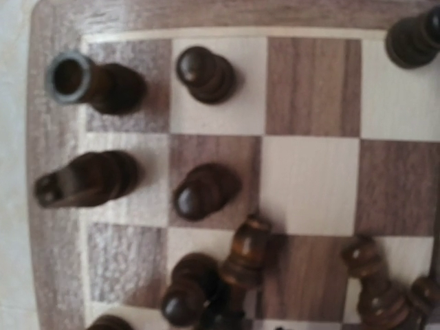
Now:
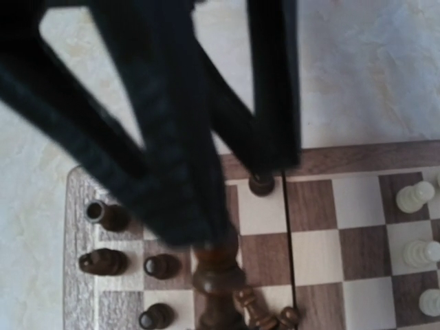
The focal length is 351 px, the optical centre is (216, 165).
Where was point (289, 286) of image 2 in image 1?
[430, 239]
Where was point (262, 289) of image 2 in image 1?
[385, 240]
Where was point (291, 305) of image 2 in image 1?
[426, 273]
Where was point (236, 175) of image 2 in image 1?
[362, 21]
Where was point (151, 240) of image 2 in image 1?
[185, 136]
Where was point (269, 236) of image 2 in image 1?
[412, 145]
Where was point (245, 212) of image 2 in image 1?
[373, 95]
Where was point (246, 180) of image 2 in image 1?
[381, 33]
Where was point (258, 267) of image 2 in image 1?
[384, 200]
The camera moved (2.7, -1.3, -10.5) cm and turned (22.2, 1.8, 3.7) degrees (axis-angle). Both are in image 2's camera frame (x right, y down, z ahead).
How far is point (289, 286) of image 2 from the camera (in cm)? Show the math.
Same point in image 1: (430, 239)
Lens distortion: too large to triangulate
Depth ≈ 19.3 cm
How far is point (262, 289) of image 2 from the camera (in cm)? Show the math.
Same point in image 1: (385, 240)
Lens distortion: too large to triangulate
Depth ≈ 19.4 cm
